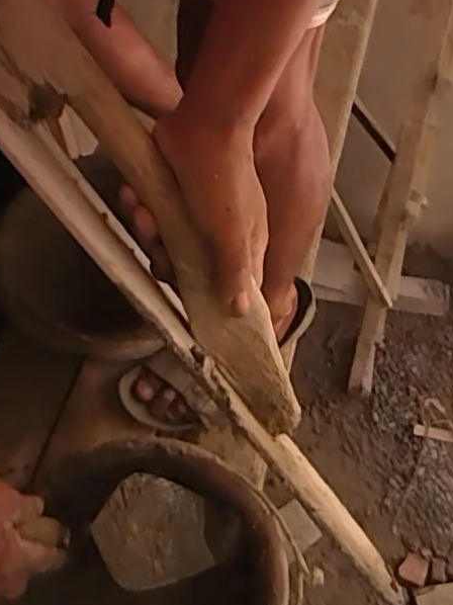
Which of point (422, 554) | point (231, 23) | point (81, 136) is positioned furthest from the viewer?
point (422, 554)

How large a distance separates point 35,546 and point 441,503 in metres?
2.511

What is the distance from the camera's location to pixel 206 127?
371mm

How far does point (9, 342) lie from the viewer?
33.60 inches

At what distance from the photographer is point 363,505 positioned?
278.4 cm

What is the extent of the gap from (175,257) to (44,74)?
12.8 centimetres

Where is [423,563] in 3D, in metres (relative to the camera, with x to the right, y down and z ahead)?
(0.788, 1.031, 2.629)

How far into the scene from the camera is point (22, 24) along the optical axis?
1.187 ft

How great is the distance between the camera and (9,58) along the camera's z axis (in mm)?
365

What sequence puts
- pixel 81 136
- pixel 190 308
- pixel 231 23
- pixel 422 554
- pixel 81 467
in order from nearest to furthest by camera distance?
pixel 231 23 → pixel 190 308 → pixel 81 467 → pixel 81 136 → pixel 422 554

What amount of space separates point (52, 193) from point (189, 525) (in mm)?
365

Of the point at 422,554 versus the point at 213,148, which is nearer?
the point at 213,148

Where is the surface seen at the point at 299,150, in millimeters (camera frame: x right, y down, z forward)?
(56, -117, 487)

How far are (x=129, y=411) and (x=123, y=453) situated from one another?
16.4cm

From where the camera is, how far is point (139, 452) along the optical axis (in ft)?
2.023

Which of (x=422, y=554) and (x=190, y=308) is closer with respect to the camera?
(x=190, y=308)

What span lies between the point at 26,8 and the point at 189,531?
17.43 inches

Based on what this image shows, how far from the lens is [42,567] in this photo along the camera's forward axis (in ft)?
1.802

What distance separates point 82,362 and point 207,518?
30.6cm

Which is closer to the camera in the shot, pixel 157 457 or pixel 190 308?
pixel 190 308

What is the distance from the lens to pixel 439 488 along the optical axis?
2752 millimetres

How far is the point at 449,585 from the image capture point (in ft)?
8.493

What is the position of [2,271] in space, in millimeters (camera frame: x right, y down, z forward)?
(-241, -35, 719)
